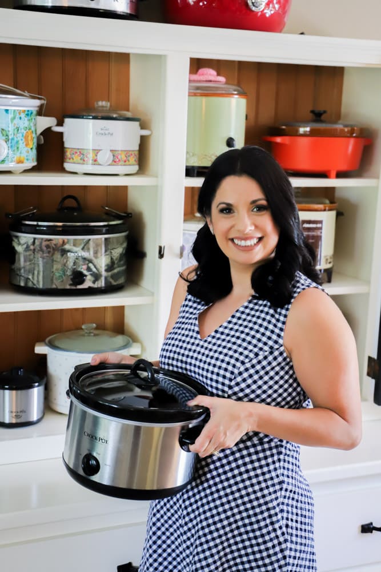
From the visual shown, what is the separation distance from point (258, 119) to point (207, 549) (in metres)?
1.29

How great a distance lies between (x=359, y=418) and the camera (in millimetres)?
1162

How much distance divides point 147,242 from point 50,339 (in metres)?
0.37

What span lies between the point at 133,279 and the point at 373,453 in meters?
0.79

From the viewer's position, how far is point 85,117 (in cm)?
168

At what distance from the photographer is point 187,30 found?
160 centimetres

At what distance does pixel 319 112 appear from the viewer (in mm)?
1915

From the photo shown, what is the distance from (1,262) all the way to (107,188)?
355 mm

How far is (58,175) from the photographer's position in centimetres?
168

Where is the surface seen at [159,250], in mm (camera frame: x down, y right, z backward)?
(-87, -77, -1743)

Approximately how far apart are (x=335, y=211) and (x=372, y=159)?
0.18 metres

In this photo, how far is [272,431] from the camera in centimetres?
112

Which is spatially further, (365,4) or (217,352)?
(365,4)

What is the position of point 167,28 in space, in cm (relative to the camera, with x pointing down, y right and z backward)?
(-58, -5, -159)

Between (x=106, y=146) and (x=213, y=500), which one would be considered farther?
(x=106, y=146)

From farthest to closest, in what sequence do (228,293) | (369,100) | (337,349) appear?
(369,100), (228,293), (337,349)

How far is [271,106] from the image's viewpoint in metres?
2.09

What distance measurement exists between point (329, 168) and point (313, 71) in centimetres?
38

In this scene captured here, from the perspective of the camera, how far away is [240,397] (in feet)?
3.94

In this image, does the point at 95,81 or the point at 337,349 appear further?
the point at 95,81

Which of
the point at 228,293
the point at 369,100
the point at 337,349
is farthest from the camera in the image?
the point at 369,100

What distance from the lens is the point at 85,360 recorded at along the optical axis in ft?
5.84

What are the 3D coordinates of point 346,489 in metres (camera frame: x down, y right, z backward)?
(0.52, 0.40, -1.78)
